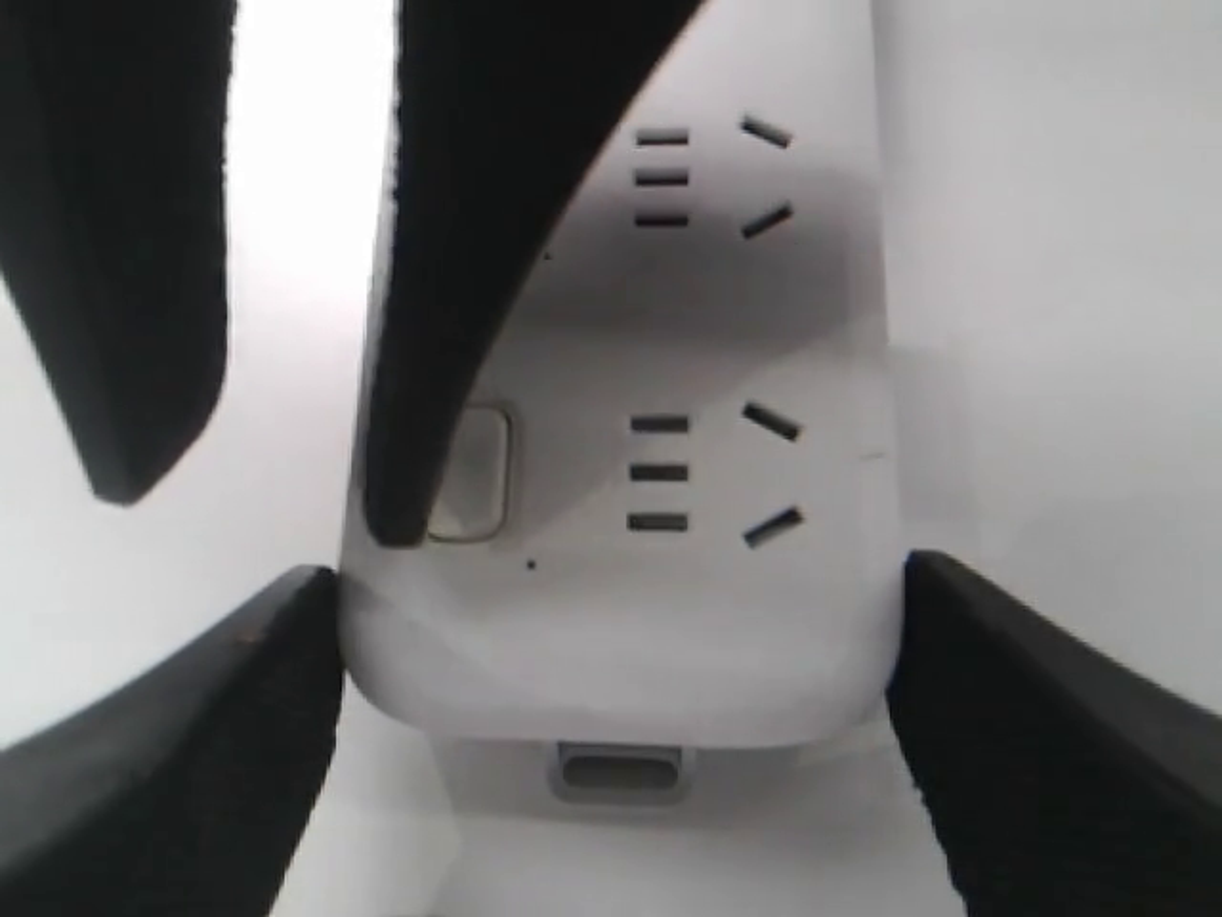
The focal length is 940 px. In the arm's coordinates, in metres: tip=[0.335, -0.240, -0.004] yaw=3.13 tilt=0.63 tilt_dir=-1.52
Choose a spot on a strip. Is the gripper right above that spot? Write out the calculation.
Strip: pixel (631, 633)
Where the gripper would land: (620, 666)
Gap right in the image ≈ 0.001 m
Gap up in the image ≈ 0.004 m
Image right, in the arm's axes = (cos(yaw), sin(yaw)) = (cos(3.13), sin(3.13)) = (-1.000, 0.012)
Image up, in the arm's axes = (-sin(yaw), cos(yaw)) = (-0.012, -1.000)
Move = gap right · image right + gap up · image up = 0.001 · (-1.000, 0.012) + 0.004 · (-0.012, -1.000) = (-0.001, -0.004) m
New position = tip + move = (0.335, -0.240) + (-0.001, -0.004) = (0.334, -0.244) m
Distance to move = √((-0.001)² + (-0.004)²) = 0.004 m
Lined up (within 0.02 m)? 0.004 < 0.02, so yes
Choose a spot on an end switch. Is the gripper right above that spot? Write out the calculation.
End switch: pixel (482, 472)
Where the gripper would land: (620, 666)
Gap right in the image ≈ -0.017 m
Gap up in the image ≈ 0.024 m
Image right, in the arm's axes = (cos(yaw), sin(yaw)) = (cos(3.13), sin(3.13)) = (-1.000, 0.012)
Image up, in the arm's axes = (-sin(yaw), cos(yaw)) = (-0.012, -1.000)
Move = gap right · image right + gap up · image up = -0.017 · (-1.000, 0.012) + 0.024 · (-0.012, -1.000) = (0.017, -0.024) m
New position = tip + move = (0.335, -0.240) + (0.017, -0.024) = (0.352, -0.264) m
Distance to move = √(0.017² + (-0.024)²) = 0.029 m
Lined up (within 0.02 m)? 0.029 ≥ 0.02, so no
